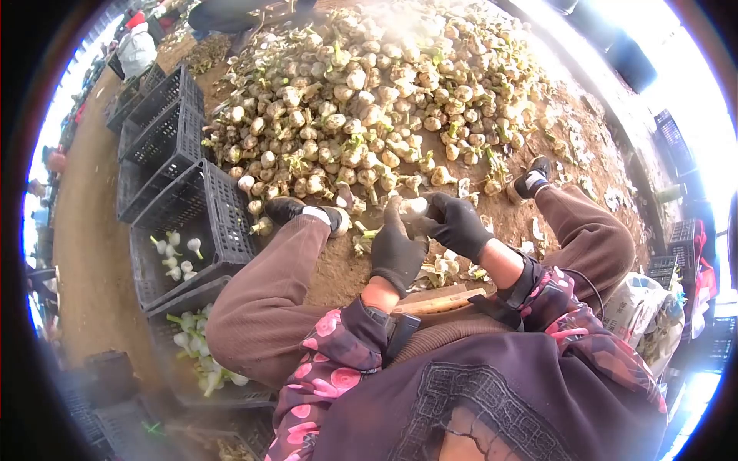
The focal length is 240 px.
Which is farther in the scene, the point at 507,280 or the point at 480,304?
the point at 480,304

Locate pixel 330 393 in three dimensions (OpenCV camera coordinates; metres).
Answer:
(-0.070, 0.198, 0.250)

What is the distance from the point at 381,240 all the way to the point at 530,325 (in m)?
0.264

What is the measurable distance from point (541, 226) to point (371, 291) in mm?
658

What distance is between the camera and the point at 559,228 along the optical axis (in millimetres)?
476

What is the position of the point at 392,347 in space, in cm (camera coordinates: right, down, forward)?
(0.9, 15.6, 31.4)

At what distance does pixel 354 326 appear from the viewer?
0.288 m

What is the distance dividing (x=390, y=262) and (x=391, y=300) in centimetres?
5.2

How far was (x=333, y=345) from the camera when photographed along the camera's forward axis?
272mm

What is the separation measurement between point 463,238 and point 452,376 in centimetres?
19.9

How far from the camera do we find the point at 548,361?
15.0 cm

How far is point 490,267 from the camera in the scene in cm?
32.9

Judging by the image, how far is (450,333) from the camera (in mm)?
308

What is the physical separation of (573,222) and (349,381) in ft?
1.826

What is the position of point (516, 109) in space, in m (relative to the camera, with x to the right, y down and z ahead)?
(0.434, -0.428, 0.615)

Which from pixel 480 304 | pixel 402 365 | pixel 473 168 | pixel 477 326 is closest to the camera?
pixel 402 365

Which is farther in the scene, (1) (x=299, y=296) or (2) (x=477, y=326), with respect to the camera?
(1) (x=299, y=296)

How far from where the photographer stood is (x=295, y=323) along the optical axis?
1.130ft

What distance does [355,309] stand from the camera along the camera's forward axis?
1.001ft

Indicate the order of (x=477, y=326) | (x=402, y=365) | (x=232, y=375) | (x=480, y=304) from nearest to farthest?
(x=402, y=365) → (x=477, y=326) → (x=480, y=304) → (x=232, y=375)

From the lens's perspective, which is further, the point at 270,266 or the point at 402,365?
the point at 270,266

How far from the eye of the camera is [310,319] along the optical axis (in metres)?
0.367

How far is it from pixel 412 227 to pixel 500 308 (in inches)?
7.73
